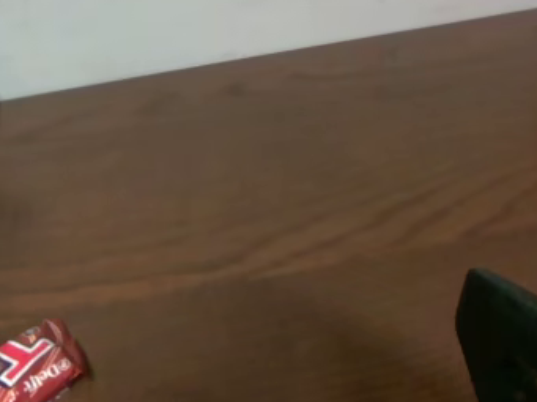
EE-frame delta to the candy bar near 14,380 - left 89 mm; down 145 mm; forward 106 mm
